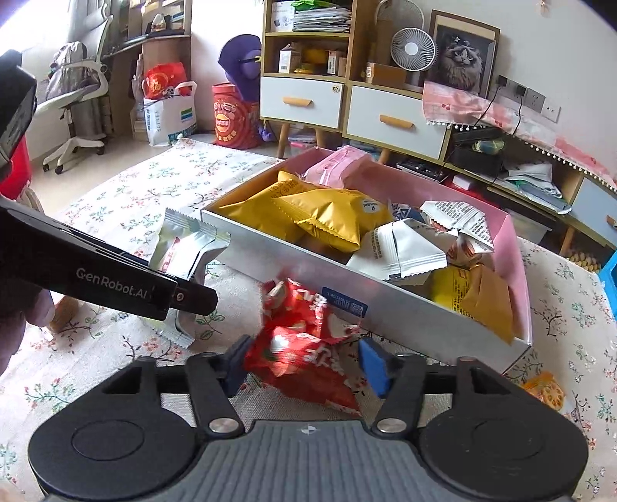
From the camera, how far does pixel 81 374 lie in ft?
0.47

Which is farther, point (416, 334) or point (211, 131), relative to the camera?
point (211, 131)

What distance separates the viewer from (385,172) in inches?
12.15

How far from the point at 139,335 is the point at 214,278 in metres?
0.08

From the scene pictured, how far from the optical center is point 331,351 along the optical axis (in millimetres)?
142

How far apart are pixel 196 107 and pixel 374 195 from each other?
163.8cm

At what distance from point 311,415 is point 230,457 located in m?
0.11

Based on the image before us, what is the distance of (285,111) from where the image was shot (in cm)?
103.5

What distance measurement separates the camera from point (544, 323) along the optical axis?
20.5cm

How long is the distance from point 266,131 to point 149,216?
1.07 metres

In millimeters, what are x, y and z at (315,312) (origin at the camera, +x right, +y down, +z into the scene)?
(3, 21, 154)

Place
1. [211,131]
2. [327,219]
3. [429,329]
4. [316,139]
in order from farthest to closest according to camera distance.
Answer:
[211,131], [316,139], [327,219], [429,329]

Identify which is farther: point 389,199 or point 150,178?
point 150,178

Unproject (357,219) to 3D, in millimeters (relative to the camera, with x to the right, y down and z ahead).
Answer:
(32, -36, 192)

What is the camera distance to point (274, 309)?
0.519ft

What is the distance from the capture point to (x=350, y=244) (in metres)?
0.19

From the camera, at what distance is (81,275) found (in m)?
0.08

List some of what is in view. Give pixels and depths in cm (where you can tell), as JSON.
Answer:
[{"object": "red snack bag", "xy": [304, 340], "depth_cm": 13.9}, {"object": "orange wrapped sweet", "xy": [544, 390]}]
